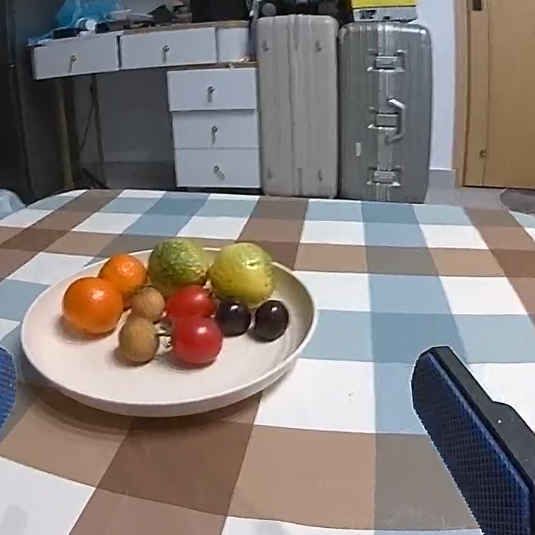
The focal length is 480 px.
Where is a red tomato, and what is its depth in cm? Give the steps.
Pixel: (198, 339)
Endpoints: (172, 341), (222, 341)
Size in the image = 222 - 172 = 50 px
Actual size ~ 3.0 cm
Distance = focal length * actual size / size in the image = 480 * 3.0 / 50 = 28.8 cm
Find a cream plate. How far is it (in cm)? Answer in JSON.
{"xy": [84, 368], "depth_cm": 28.5}
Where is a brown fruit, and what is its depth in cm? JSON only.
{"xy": [137, 339], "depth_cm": 28.2}
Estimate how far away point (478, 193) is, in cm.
199.2
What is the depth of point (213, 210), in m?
0.57
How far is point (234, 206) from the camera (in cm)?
58.1
